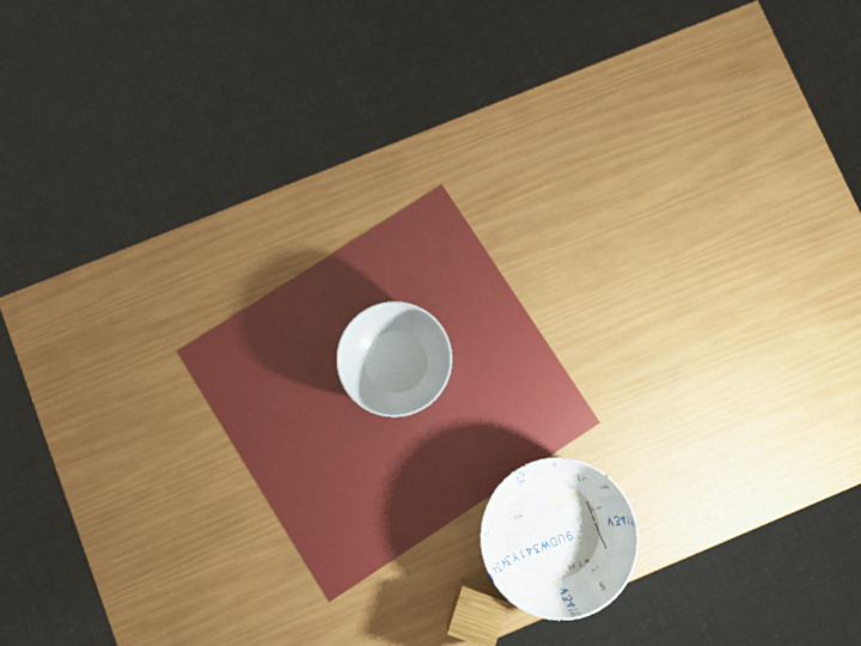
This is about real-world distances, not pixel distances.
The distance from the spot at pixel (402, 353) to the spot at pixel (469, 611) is 0.315 metres.
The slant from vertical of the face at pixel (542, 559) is 90 degrees.
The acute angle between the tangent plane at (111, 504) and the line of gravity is 90 degrees.
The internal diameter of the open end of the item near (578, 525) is 0.177 metres.
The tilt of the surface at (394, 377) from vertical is 90 degrees.
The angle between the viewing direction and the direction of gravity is 7 degrees.
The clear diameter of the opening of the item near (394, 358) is 0.133 metres.
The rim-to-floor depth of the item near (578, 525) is 0.061 metres.
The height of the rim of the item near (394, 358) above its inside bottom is 0.050 metres.
